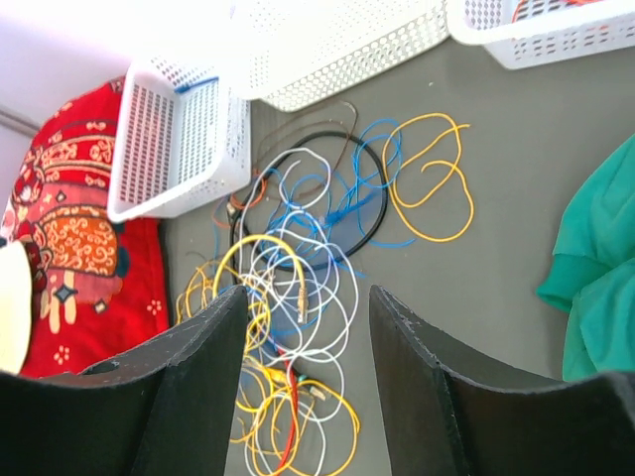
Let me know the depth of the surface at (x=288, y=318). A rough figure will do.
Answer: 0.51 metres
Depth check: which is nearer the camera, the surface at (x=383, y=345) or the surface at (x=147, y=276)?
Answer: the surface at (x=383, y=345)
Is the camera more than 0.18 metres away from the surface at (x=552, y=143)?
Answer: yes
